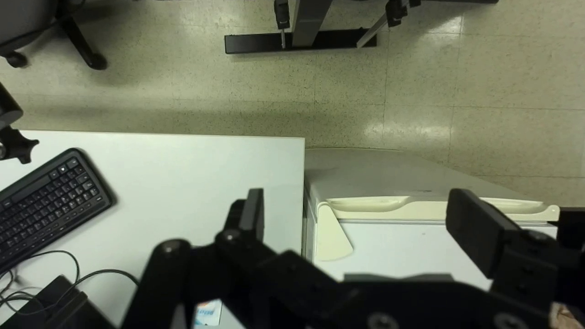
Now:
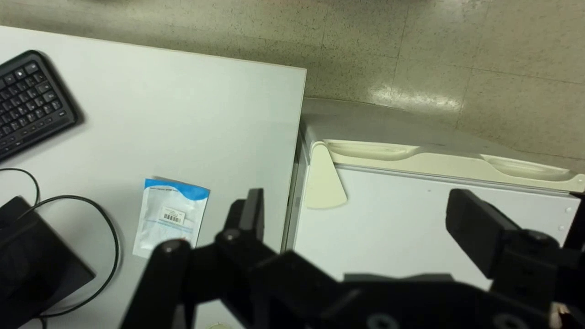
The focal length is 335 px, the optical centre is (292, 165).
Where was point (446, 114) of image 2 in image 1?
[436, 149]
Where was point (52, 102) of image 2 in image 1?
[90, 190]
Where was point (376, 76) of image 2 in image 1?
[368, 123]
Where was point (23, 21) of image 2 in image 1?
[47, 110]
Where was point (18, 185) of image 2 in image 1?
[60, 265]
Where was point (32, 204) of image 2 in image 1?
[73, 281]
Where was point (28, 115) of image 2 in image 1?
[70, 203]
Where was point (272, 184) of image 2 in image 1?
[285, 238]
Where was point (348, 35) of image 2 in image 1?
[337, 90]
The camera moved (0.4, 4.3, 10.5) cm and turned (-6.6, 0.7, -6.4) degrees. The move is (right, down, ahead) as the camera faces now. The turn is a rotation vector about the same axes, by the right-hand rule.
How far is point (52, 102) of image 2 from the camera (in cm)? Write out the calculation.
In image 1: (90, 190)
Lens distortion: small
Without the rotation = (90, 190) rotated by (6.6, -0.7, 6.4) degrees = (85, 128)
Disparity in x = 85 - 52 = 33 px
Pixels from centre = 85 - 292 = -207 px
Depth = (focal length × move right - pixels from centre × move ahead) / disparity = (335 × 0.4 - (-207) × 10.5) / 33 = (134 - (-2173.5)) / 33 = 2307.5 / 33 = 69.9 cm
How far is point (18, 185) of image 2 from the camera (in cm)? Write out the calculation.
In image 1: (60, 265)
Lens distortion: small
Without the rotation = (60, 265) rotated by (6.6, -0.7, 6.4) degrees = (52, 199)
Disparity in x = 52 - 18 = 34 px
Pixels from centre = 52 - 292 = -240 px
Depth = (focal length × move right - pixels from centre × move ahead) / disparity = (335 × 0.4 - (-240) × 10.5) / 34 = (134 - (-2520)) / 34 = 2654 / 34 = 78.1 cm
